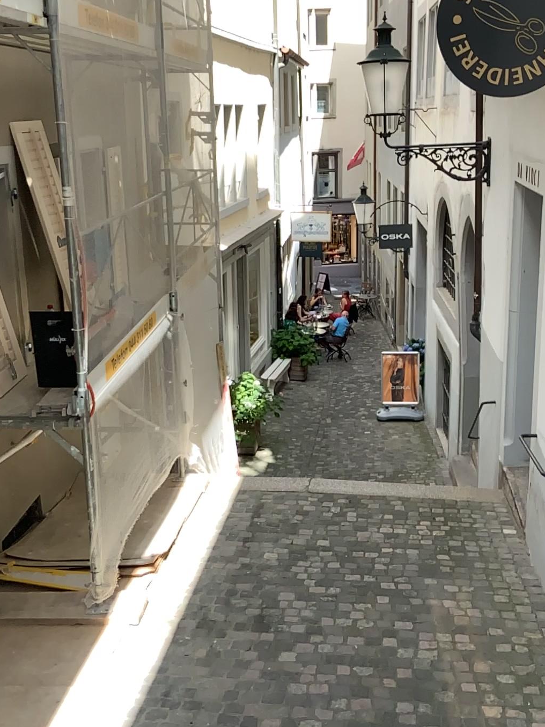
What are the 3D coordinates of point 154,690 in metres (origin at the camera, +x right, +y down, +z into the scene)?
(-0.55, 1.53, 4.11)

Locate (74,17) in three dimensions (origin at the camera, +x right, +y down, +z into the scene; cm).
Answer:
(-101, -176, 439)

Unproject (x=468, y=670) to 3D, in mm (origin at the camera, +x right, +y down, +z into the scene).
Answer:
(968, 1511, 4246)

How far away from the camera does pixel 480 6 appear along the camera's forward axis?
350 cm

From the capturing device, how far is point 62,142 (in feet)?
15.1

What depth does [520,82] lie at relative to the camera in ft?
11.6

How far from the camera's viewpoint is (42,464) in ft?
16.3

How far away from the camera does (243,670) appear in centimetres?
429

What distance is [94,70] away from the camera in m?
4.61

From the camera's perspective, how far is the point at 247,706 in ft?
13.0

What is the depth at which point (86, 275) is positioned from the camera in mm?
4777

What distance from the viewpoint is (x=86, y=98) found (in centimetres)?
457
